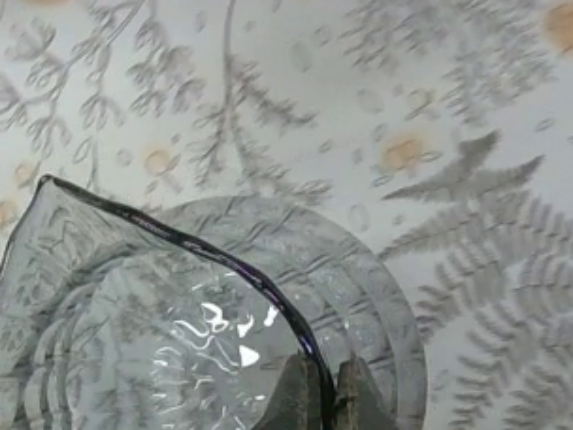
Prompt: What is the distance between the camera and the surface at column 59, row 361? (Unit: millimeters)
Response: 170 millimeters.

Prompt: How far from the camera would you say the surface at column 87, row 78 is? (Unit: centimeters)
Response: The depth is 30.7 centimeters.

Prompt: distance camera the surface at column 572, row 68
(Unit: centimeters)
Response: Somewhere near 28.1 centimeters.

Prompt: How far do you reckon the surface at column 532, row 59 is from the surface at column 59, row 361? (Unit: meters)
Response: About 0.207 meters, straight-line.

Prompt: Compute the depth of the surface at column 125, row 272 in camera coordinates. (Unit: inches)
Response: It's roughly 6.7 inches from the lens.

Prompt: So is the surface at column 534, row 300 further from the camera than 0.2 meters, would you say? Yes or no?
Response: Yes

